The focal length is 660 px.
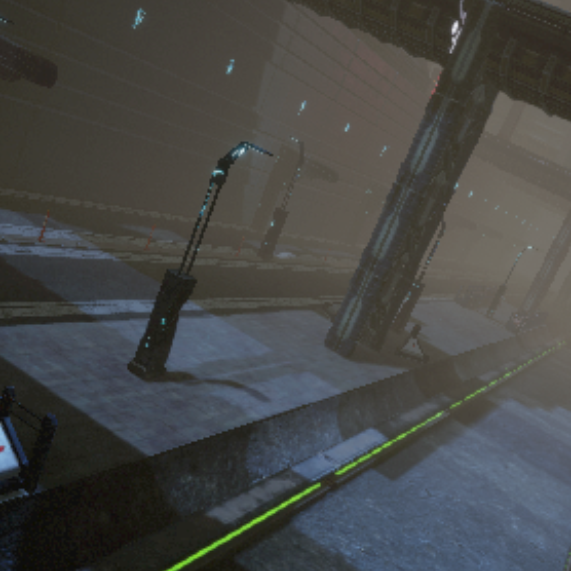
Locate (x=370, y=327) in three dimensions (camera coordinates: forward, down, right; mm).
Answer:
(23230, 1552, 3107)

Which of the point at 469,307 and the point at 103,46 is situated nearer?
the point at 103,46

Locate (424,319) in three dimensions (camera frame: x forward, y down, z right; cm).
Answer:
(3443, 186, 748)

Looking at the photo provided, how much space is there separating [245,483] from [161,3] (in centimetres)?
2063

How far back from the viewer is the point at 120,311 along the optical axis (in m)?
19.0

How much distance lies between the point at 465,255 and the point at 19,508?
6933 centimetres

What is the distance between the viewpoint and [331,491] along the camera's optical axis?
15660 mm

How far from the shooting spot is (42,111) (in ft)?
85.7

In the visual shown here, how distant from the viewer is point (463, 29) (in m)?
20.5

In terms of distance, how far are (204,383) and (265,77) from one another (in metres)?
22.2

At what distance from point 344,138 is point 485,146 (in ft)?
55.5

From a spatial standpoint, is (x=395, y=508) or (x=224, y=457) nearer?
(x=224, y=457)

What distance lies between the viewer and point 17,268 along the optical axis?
63.2 ft

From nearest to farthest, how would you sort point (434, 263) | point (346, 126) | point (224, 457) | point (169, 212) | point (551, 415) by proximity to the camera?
point (224, 457) → point (551, 415) → point (169, 212) → point (346, 126) → point (434, 263)

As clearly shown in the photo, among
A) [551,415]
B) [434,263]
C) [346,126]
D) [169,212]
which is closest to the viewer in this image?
[551,415]

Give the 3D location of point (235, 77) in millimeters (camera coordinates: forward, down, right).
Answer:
(33169, -9427, -1925)

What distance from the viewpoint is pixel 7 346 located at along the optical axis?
1477 cm

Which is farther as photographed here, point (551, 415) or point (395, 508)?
point (551, 415)

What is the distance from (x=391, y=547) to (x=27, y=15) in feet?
66.2

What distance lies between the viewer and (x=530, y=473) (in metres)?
21.7

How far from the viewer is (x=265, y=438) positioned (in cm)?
1572

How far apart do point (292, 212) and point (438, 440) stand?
76.8ft

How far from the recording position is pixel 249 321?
2244 cm
